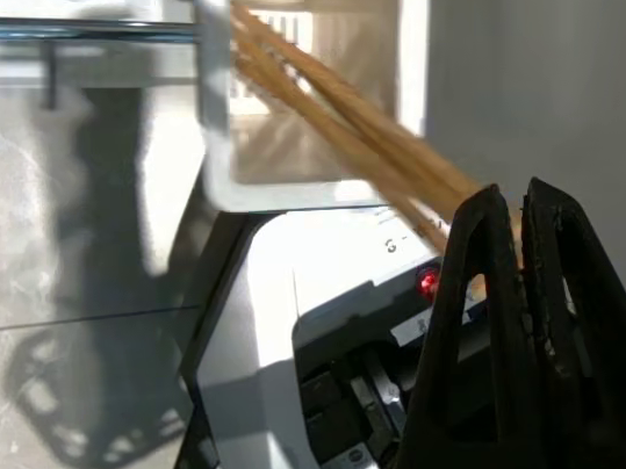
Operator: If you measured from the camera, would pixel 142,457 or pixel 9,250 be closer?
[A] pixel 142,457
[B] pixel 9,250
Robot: [B] pixel 9,250
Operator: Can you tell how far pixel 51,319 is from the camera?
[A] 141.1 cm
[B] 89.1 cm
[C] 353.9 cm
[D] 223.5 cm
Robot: [B] 89.1 cm
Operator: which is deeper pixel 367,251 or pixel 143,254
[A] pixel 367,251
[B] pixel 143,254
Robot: [B] pixel 143,254
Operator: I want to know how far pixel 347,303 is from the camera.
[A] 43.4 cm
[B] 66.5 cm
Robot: [B] 66.5 cm
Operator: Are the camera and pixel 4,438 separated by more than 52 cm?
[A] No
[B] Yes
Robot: [B] Yes
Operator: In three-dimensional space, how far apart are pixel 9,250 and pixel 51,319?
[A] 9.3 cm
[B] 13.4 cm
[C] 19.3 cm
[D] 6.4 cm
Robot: [A] 9.3 cm
